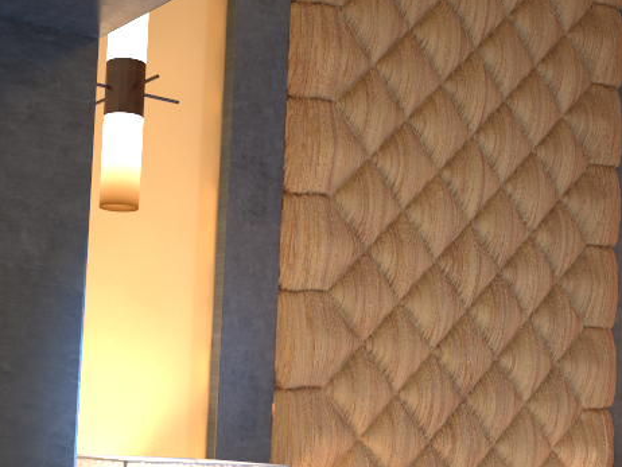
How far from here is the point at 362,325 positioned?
12.2 ft

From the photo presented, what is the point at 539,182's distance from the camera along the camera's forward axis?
168 inches

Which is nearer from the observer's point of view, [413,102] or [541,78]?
[413,102]

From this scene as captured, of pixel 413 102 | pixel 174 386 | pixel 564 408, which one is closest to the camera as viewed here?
pixel 174 386

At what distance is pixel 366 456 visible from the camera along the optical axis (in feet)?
12.0

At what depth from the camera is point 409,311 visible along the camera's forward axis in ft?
12.7

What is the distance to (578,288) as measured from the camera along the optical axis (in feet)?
14.3

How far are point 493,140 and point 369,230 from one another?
0.64m

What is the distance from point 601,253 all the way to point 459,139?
2.54 ft

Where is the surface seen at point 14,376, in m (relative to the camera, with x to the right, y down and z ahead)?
(-0.44, 0.21, 1.74)

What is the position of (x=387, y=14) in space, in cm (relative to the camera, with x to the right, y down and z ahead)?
(23, -68, 389)

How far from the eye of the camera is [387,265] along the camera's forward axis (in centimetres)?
381

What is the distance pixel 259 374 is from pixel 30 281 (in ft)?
5.80

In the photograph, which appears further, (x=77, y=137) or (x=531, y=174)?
(x=531, y=174)

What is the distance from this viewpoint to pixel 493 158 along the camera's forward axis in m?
4.16

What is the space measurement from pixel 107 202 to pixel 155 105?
0.96m

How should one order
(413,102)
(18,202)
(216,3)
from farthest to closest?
(413,102) → (216,3) → (18,202)

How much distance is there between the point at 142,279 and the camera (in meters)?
3.34

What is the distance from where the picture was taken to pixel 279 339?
3542 millimetres

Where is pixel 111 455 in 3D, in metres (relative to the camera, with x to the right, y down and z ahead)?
(-0.51, 0.57, 3.02)

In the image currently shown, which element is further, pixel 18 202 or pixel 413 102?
pixel 413 102

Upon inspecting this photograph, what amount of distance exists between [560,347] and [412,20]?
124cm

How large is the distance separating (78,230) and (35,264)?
0.09 m
